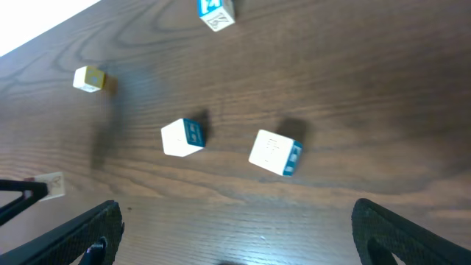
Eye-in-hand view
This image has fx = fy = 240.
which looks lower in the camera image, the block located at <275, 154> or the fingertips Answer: the fingertips
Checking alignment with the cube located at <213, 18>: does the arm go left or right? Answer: left
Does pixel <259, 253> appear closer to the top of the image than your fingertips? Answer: no
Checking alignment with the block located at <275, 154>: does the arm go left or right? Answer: right
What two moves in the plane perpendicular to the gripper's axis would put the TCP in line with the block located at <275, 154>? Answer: 3.3 cm right, 2.4 cm down
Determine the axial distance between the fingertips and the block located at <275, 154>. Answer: 9.3 cm
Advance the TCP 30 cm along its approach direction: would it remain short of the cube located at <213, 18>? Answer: no
